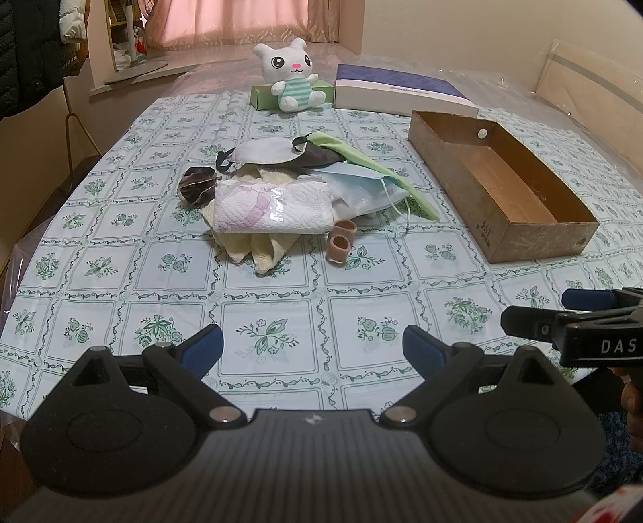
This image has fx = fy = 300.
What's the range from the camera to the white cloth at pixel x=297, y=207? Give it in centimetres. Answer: 29.8 centimetres.
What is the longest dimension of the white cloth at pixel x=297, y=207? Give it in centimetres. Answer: 13.5 centimetres.
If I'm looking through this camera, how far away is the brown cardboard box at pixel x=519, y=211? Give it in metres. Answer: 0.400 metres.
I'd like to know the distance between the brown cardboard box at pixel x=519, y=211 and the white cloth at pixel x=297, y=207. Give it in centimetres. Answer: 36.3 centimetres.
